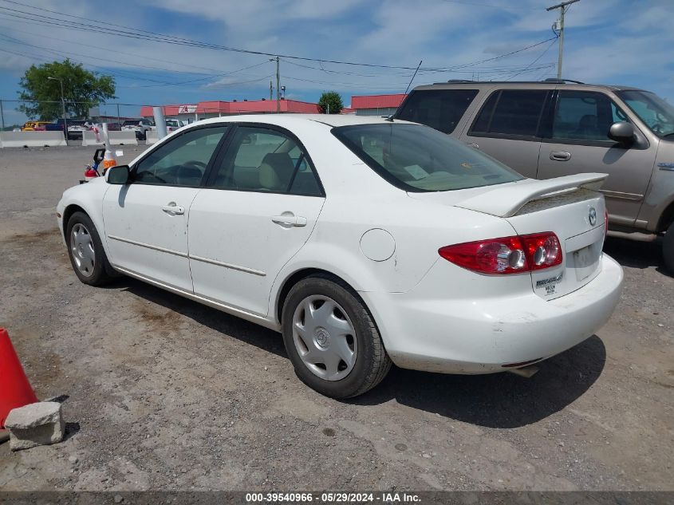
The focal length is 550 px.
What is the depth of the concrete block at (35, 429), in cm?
274.0
